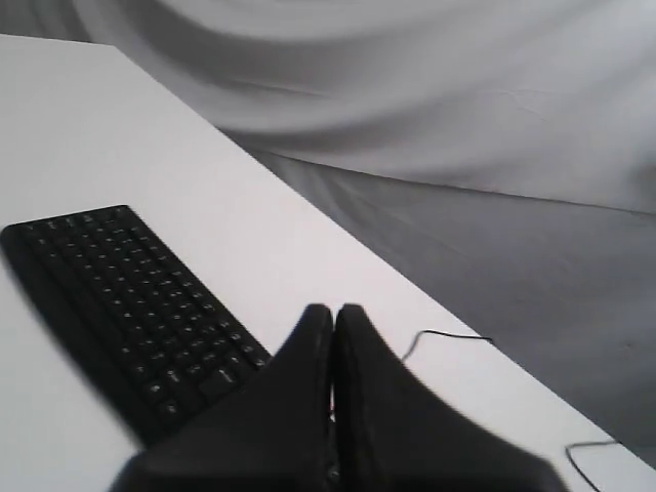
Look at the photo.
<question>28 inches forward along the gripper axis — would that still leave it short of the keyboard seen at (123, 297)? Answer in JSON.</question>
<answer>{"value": false}</answer>
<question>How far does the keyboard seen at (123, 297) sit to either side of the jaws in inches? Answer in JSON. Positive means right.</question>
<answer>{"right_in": -7.6}</answer>
